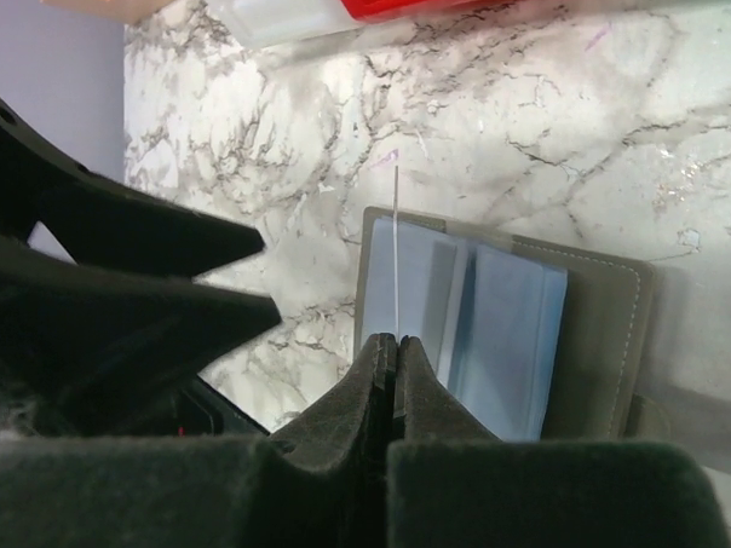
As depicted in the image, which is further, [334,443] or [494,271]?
[494,271]

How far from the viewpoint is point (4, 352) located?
0.171 m

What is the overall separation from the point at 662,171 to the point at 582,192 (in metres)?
0.028

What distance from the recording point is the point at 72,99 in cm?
69.4

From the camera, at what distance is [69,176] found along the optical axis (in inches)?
8.77

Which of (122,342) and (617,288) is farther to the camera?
(122,342)

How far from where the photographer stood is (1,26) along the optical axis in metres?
0.647

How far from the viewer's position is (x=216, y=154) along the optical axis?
0.453 metres

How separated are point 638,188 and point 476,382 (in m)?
0.095

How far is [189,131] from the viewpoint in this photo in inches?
19.73

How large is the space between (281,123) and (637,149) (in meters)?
0.249

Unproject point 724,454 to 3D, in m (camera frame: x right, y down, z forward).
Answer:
(0.106, 0.053, 0.143)

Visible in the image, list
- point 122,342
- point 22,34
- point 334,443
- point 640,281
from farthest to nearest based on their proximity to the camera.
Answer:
point 22,34
point 122,342
point 640,281
point 334,443

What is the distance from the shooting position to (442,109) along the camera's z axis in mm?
235

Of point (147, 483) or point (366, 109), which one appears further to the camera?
point (366, 109)

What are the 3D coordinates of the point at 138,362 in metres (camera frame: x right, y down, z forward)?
(-0.082, 0.032, 0.199)

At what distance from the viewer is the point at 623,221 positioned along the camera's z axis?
0.167 m

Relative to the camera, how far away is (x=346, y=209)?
0.980 feet

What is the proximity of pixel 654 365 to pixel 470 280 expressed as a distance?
2.97 inches

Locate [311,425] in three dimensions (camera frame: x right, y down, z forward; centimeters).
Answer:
(-0.8, 2.4, 8.4)

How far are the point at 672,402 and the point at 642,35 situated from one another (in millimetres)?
118

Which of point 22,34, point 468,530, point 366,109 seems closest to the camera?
point 468,530

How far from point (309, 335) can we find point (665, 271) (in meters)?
0.225
